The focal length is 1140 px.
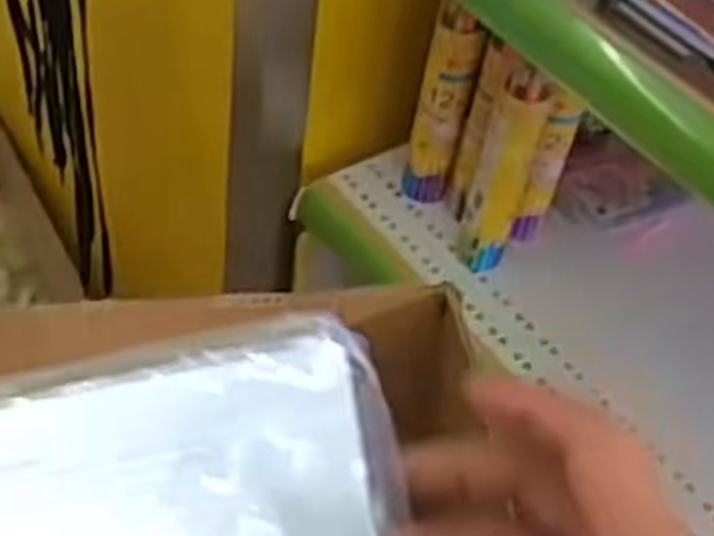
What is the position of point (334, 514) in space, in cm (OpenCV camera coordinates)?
(-0.6, 6.0, 28.0)

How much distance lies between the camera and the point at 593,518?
0.961 ft

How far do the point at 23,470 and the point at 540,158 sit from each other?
575 mm

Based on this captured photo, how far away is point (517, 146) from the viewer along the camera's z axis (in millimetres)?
750

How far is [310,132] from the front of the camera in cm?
86.4

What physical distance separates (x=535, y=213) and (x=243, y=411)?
58.0 centimetres

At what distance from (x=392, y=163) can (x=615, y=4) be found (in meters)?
0.357

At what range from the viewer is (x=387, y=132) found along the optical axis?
2.971 feet

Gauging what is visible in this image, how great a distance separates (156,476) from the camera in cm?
27.2

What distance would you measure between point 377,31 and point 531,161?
0.508 ft

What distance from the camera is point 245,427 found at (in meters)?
0.276

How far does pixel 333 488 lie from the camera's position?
0.280 metres

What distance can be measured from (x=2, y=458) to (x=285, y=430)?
2.64 inches

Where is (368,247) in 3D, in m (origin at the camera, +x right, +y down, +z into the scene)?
(0.008, -0.015, 0.832)

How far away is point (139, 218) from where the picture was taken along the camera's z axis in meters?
1.058

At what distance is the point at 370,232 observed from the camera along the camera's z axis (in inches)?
32.69

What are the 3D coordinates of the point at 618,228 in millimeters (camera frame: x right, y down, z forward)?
(195, -30, 861)
